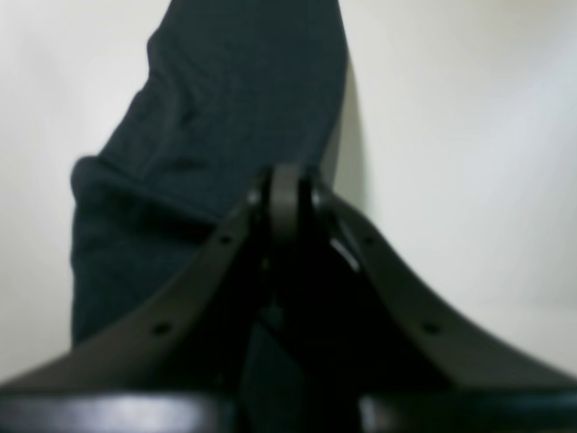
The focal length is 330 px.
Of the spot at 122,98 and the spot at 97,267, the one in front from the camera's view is the spot at 97,267.
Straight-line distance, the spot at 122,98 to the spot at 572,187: 27 cm.
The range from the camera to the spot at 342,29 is 23 cm.
